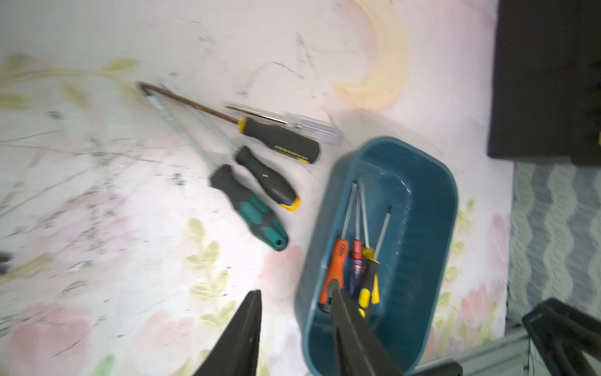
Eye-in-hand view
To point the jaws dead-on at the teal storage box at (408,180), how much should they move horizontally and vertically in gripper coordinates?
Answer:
right by 15.6 cm / down by 4.2 cm
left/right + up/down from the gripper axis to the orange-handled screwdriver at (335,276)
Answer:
right by 4.6 cm / down by 12.2 cm
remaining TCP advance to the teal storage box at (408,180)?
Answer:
20.5 cm
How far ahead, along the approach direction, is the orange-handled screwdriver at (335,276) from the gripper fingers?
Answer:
12.0 cm
